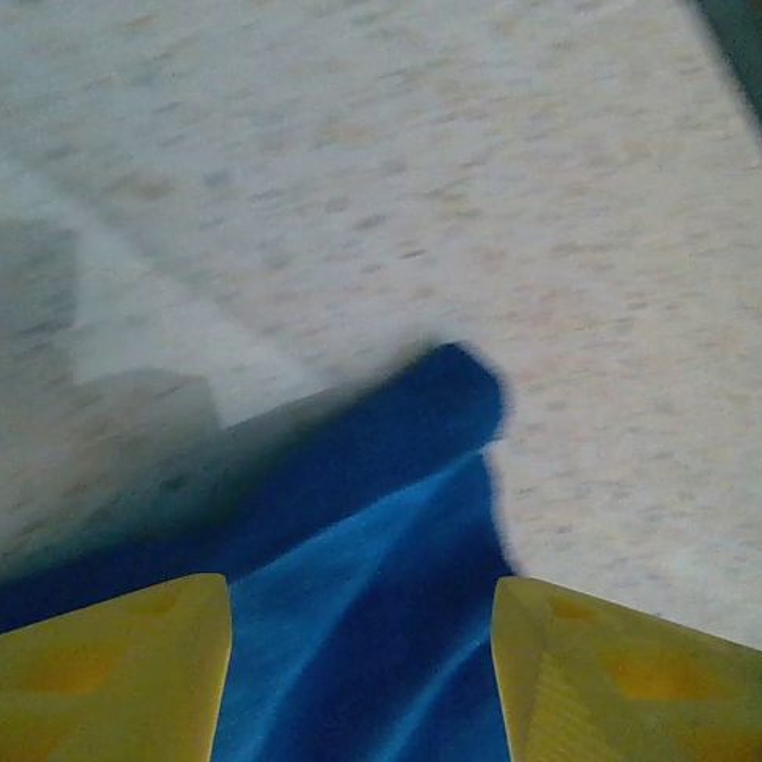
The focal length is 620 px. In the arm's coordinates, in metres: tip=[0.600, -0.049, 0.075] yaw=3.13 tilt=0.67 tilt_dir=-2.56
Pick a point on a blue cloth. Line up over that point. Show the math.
Blue cloth: at (361, 562)
Going straight down, the gripper lands at: (245, 520)
Offset right in the image ~ 0.026 m
Offset up in the image ~ -0.013 m
Image right, in the arm's axes = (cos(yaw), sin(yaw)) = (cos(3.13), sin(3.13)) = (-1.000, 0.012)
Image up, in the arm's axes = (-sin(yaw), cos(yaw)) = (-0.012, -1.000)
Move = offset right * image right + offset up * image up = 0.026 * (-1.000, 0.012) + (-0.013) * (-0.012, -1.000) = (-0.026, 0.013) m
Target = tip + move = (0.600, -0.049) + (-0.026, 0.013) = (0.574, -0.036) m
Length of the move = sqrt((-0.026)**2 + 0.013**2) = 0.029 m
Lined up to begin with (within 0.02 m)? 0.029 >= 0.02, so no
